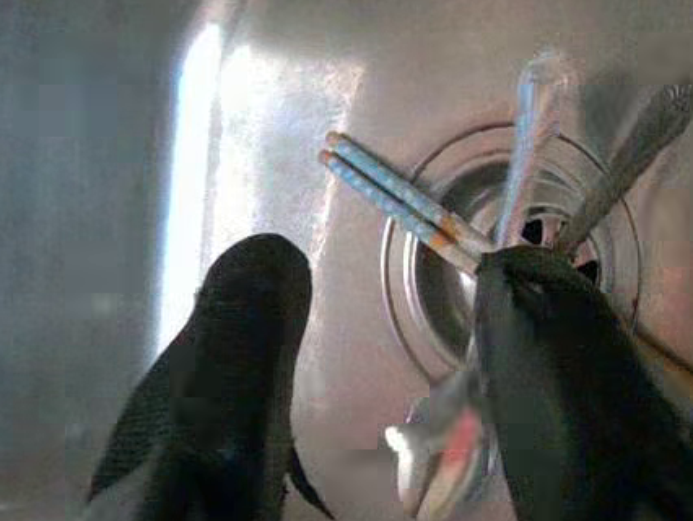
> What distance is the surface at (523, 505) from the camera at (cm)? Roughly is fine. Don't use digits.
eight centimetres
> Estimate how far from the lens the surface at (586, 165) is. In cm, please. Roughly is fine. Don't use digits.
twenty-three centimetres
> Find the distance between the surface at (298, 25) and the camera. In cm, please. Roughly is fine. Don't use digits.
thirty-one centimetres
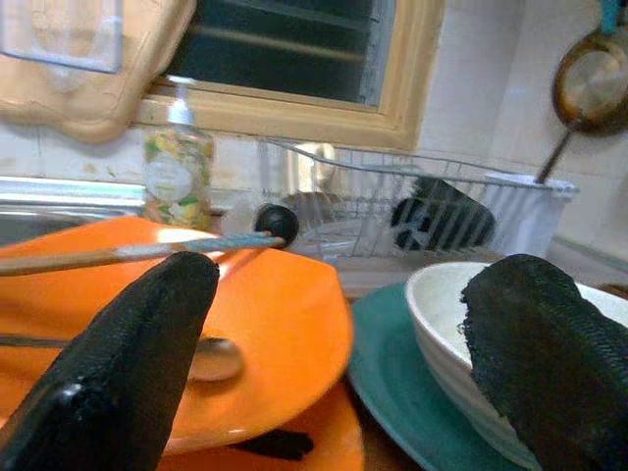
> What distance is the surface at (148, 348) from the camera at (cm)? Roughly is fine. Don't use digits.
seven centimetres
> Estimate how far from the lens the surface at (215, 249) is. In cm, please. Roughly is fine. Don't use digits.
twenty-six centimetres
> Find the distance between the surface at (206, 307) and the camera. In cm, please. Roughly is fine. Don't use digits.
ten centimetres
